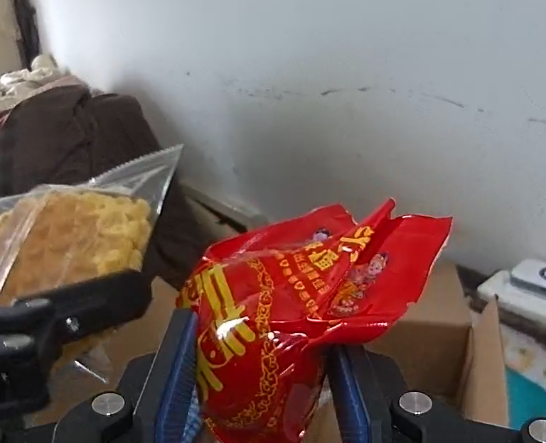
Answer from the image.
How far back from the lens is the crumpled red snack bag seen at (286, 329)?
Maybe 9.8 cm.
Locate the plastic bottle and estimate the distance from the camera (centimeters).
There isn't a plastic bottle in this view.
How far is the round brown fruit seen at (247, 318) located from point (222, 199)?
This image doesn't seem to have a round brown fruit in it.
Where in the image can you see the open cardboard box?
(481, 358)
